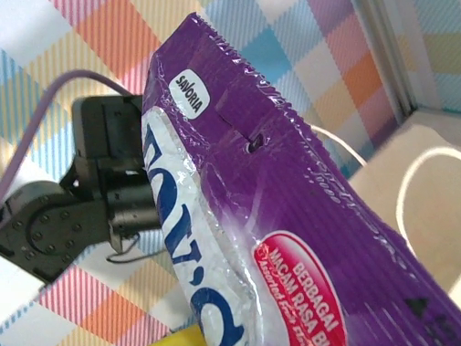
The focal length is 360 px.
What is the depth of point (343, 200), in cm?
6.2
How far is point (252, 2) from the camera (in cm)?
59.5
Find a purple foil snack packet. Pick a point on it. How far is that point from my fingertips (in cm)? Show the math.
Where the fingertips would meet: at (260, 333), depth: about 9.3 cm
Purple foil snack packet: at (325, 320), depth: about 5.5 cm
Ahead = object depth - fingertip depth = 5.5 - 9.3 = -3.8 cm
Right of the fingertips: about 0.9 cm
Down from the fingertips: about -1.6 cm
Distance = sqrt(ahead^2 + right^2 + down^2) = sqrt((-3.8)^2 + 0.9^2 + (-1.6)^2) = 4.2 cm
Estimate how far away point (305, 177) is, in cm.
6.7
